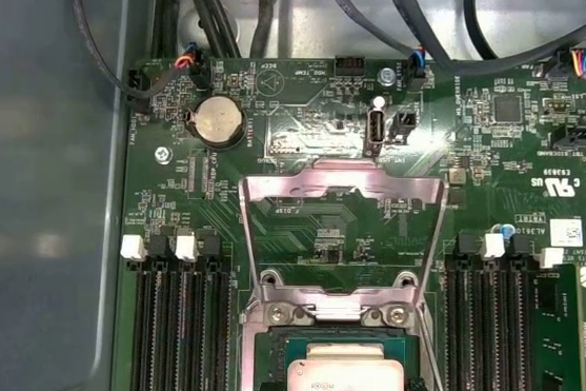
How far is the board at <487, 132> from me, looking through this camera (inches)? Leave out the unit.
7.0
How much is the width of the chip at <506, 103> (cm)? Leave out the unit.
1.2
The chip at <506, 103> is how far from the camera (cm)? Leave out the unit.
17.8
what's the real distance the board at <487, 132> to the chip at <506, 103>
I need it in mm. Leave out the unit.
15
